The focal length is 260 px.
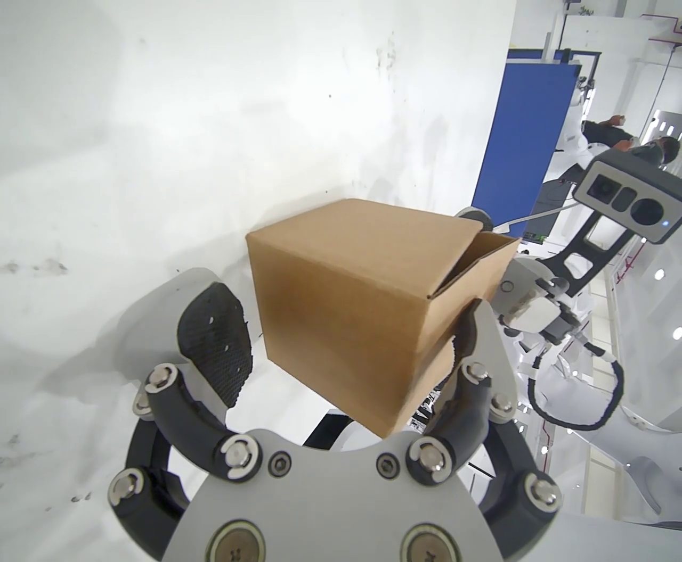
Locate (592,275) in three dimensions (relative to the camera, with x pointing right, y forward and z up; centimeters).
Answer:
(21.9, 20.0, 1.1)

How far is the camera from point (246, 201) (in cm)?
10.4

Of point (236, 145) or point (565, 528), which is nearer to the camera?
point (236, 145)

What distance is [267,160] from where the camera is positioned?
10.5 centimetres

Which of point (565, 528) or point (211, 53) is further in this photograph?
point (565, 528)

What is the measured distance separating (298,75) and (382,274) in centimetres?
9.1

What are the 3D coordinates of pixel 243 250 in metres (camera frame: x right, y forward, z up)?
(-0.039, 0.111, 0.017)

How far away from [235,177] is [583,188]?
231 millimetres

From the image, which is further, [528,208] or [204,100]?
[528,208]

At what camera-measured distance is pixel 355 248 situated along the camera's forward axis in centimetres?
9.6

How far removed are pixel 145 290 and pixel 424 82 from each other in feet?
0.77

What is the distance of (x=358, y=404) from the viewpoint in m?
0.11

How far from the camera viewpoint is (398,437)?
0.211 feet

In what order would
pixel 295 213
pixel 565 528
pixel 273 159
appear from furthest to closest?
pixel 565 528 > pixel 295 213 > pixel 273 159

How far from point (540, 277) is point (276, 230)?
0.579ft

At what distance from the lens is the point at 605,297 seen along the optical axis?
525.2cm

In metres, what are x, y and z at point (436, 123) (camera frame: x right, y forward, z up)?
(0.100, 0.237, 0.158)

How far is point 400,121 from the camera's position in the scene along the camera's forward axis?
0.18 meters

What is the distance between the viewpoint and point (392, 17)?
5.30 inches

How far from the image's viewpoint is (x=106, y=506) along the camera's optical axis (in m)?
0.10

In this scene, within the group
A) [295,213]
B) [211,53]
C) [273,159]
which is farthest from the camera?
[295,213]

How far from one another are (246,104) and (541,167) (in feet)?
3.60
